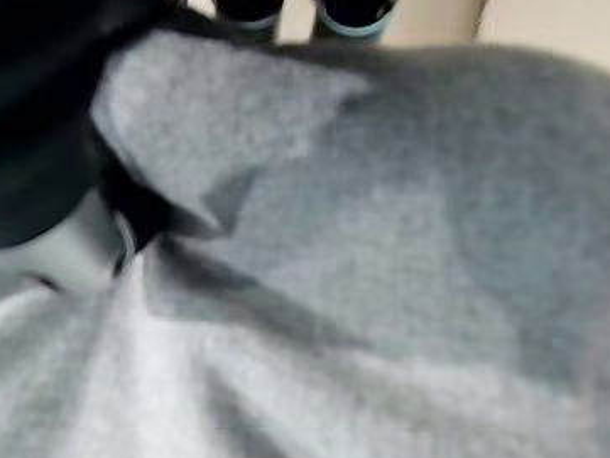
The real-world distance between pixel (605, 435) and pixel (264, 83) is approximately 2.6 inches.
The real-world distance between pixel (452, 296) and pixel (519, 430) is approximately 0.8 inches.
The real-world distance between pixel (477, 305) and pixel (279, 109) is approximately 1.6 inches.
Relative to the camera, pixel (264, 83) sits at a depth of 3.1 inches.
Along the camera's viewing axis, pixel (337, 136) is 3.1 inches out.
From where the picture was taken, pixel (452, 296) is about 3.2 inches away.
